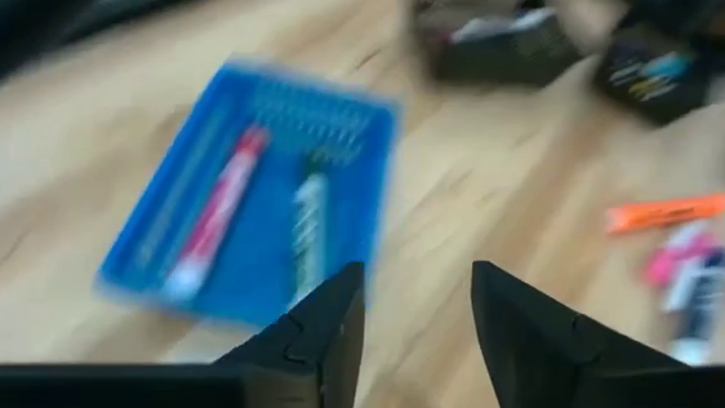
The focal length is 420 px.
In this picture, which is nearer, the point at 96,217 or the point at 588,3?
the point at 96,217

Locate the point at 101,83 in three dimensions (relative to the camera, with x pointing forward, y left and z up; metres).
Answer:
(0.309, 0.187, 0.087)

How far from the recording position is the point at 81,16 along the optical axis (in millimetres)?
322

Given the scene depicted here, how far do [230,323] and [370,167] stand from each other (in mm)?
121

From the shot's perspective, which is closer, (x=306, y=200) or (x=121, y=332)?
(x=121, y=332)

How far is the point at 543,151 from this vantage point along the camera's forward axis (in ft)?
1.151

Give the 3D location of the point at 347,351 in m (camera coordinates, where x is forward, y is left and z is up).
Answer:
(0.079, 0.003, -0.028)

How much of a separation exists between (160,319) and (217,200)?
2.82 inches

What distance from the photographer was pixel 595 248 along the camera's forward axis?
11.92 inches

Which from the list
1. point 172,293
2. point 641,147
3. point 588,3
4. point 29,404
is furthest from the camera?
point 588,3

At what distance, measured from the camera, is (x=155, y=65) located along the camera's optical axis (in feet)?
1.074

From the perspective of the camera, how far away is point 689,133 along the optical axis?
0.402 m

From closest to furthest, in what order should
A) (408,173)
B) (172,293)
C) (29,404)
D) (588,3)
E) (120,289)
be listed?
(29,404) → (120,289) → (172,293) → (408,173) → (588,3)

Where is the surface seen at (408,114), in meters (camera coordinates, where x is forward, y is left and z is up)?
(0.347, -0.038, 0.074)

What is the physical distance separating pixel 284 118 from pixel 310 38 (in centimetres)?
13.0

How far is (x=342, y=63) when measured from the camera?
366 mm

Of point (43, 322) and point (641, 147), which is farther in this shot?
point (641, 147)

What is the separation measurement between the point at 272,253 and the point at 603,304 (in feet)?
0.737

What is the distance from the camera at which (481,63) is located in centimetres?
34.8

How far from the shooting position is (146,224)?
0.668ft

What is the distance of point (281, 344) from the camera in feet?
0.211

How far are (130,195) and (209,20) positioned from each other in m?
0.185

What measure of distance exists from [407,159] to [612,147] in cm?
20.1
